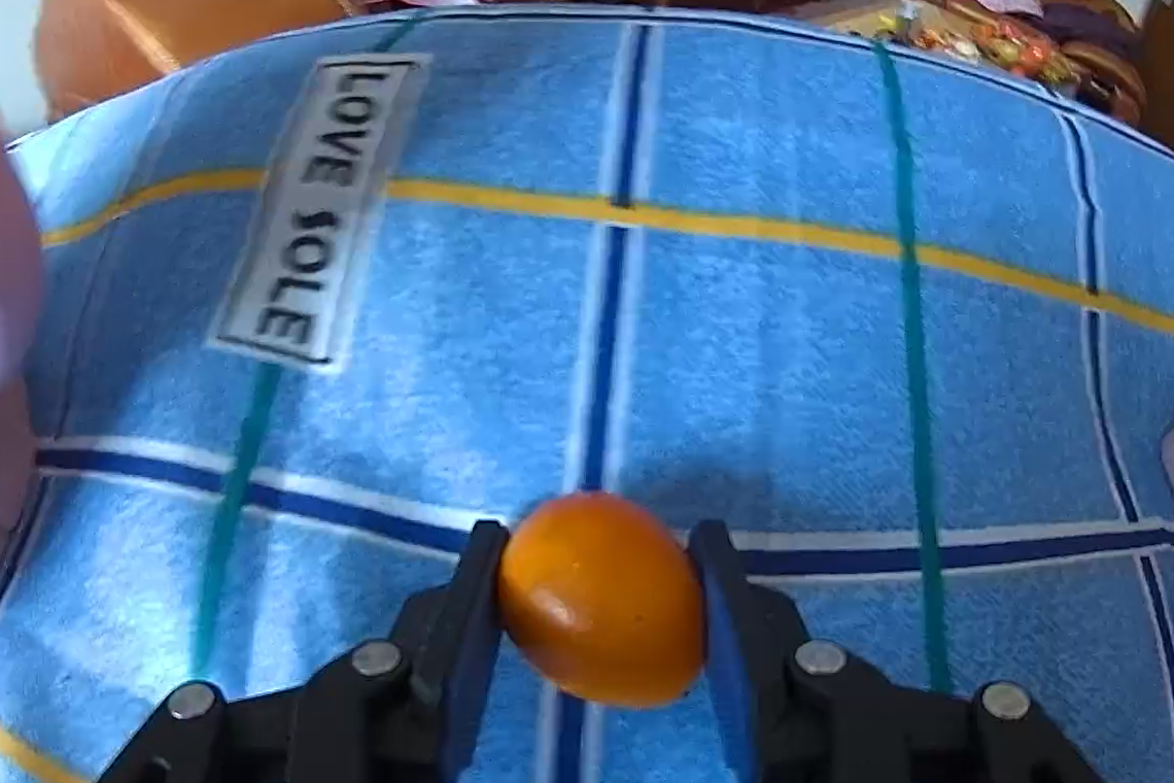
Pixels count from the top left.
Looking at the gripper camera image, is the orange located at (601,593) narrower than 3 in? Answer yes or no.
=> Yes
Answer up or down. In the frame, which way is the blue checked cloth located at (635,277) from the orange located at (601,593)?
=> up
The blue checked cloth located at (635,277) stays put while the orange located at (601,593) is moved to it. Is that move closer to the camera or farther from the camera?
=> farther
